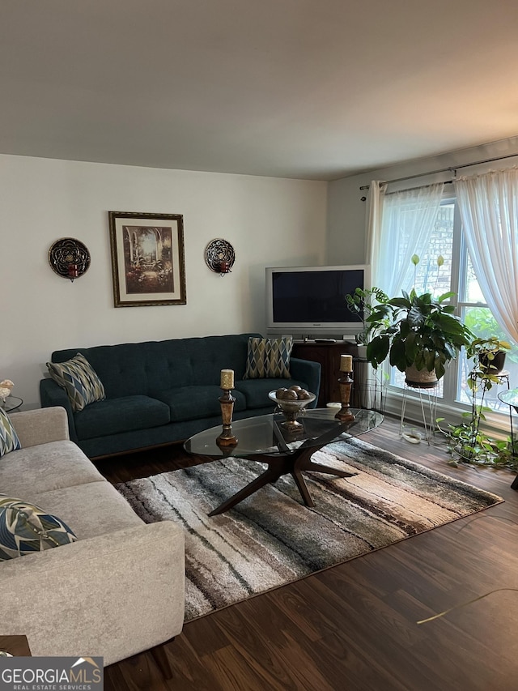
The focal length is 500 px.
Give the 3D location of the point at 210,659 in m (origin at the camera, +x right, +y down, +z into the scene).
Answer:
(-0.18, 1.20, 1.93)

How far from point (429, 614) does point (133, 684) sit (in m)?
1.23

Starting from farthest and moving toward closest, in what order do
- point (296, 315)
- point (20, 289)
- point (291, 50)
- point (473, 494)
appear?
point (296, 315) > point (20, 289) > point (473, 494) > point (291, 50)

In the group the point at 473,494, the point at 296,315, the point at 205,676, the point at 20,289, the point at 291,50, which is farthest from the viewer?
the point at 296,315

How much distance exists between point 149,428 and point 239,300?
194 cm

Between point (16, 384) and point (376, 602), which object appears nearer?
point (376, 602)

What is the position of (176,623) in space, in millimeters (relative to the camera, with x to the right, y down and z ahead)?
(-286, 956, 1732)

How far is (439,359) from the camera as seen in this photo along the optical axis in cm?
403

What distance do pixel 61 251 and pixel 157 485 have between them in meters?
2.19

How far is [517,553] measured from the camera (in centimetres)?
262

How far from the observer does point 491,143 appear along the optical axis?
4.00 meters

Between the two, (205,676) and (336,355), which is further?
(336,355)

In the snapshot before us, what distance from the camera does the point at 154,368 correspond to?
4523mm

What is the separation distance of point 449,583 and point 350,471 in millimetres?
1353

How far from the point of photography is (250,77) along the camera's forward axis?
252cm

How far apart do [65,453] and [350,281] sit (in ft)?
10.5

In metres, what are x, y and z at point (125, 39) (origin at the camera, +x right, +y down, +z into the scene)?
(-0.56, -1.27, 2.09)

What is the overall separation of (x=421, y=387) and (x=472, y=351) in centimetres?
49

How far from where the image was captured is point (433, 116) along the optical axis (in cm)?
326

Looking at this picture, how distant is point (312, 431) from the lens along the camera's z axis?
3.17 meters

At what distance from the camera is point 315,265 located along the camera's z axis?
19.2 ft

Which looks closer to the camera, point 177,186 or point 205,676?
point 205,676

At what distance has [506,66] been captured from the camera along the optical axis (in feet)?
7.96
